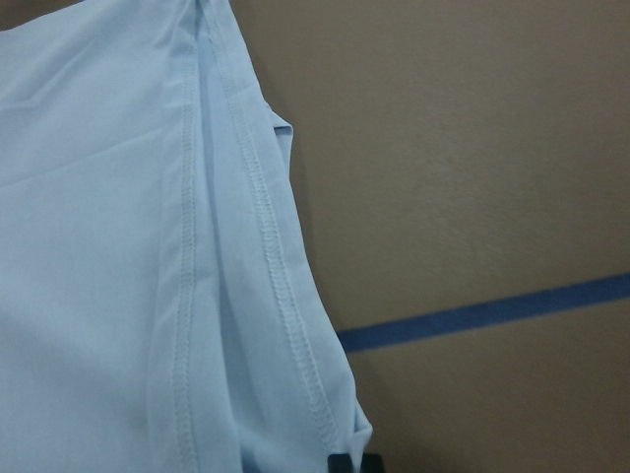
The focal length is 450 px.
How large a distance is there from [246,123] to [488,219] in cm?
13.4

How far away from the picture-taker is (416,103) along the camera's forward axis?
24.3cm

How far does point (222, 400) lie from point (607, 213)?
7.06 inches

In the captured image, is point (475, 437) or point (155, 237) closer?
point (475, 437)

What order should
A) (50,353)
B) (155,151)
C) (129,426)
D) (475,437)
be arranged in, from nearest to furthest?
1. (475,437)
2. (129,426)
3. (50,353)
4. (155,151)

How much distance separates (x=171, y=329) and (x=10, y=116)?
204mm

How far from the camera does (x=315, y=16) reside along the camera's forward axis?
11.54 inches

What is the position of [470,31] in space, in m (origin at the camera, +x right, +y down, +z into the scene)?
(0.089, -0.118, 0.262)

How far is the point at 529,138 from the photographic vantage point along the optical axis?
22.1cm

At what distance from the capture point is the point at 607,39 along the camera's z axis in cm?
24.1

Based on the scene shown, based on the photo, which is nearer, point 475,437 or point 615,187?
point 475,437

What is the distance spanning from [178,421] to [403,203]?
0.442ft

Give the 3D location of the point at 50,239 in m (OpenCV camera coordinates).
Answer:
(-0.142, 0.003, 0.244)

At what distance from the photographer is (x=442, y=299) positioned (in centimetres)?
19.0

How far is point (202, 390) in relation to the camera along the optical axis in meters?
0.181

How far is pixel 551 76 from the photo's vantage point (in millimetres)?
236

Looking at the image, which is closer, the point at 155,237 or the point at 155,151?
the point at 155,237

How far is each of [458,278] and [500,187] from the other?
0.050 meters

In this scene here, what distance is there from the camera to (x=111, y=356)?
20.4cm

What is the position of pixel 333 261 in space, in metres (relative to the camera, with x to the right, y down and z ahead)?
(0.008, 0.012, 0.207)

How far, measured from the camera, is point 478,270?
0.193 meters

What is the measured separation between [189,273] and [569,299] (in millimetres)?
163

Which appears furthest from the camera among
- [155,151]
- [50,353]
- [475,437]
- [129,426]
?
[155,151]
